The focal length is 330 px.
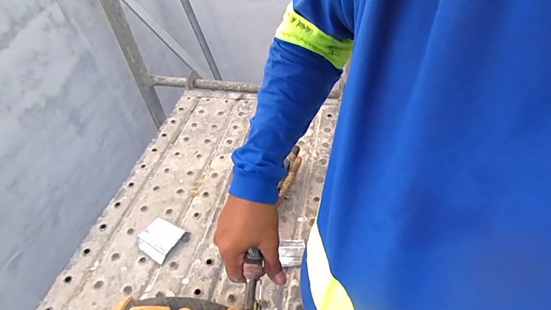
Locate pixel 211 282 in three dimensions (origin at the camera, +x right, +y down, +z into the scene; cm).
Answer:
(-9.7, 19.5, 49.7)

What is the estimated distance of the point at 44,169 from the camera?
0.802 metres

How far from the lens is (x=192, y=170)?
2.247 ft

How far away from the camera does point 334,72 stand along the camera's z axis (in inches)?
16.68

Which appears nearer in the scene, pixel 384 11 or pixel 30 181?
pixel 384 11

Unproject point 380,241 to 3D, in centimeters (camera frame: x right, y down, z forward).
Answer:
(7.1, 5.8, 21.4)

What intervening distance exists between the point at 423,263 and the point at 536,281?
0.059 meters

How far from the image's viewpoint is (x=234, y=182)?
0.393 m

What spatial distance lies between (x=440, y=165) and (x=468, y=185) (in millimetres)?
17

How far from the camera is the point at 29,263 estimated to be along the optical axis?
0.773 metres

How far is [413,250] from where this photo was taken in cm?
19.7

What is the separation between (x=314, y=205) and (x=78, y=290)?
39.9 cm

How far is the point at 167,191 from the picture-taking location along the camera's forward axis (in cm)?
64.1

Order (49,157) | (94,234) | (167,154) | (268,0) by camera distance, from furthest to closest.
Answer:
(268,0) > (49,157) > (167,154) > (94,234)

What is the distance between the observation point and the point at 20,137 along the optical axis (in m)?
0.730

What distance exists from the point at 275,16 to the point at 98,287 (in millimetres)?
1048

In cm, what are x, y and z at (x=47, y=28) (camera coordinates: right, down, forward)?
(-52.2, -28.9, 78.8)

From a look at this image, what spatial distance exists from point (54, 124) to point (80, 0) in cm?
31.6

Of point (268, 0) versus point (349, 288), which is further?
point (268, 0)

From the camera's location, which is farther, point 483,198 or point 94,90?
point 94,90

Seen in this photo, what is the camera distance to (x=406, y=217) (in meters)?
0.196

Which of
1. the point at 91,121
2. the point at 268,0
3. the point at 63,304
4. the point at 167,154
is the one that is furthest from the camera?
the point at 268,0

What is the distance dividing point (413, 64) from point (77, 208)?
3.153 feet
